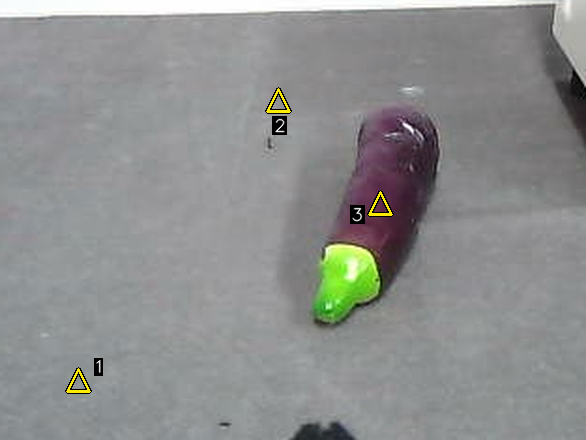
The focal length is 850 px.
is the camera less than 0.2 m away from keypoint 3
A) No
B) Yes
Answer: A)
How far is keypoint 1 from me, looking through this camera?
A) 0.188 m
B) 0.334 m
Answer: B)
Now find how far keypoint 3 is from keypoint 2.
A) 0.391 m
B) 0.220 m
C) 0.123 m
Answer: B)
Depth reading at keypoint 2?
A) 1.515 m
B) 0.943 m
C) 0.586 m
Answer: C)
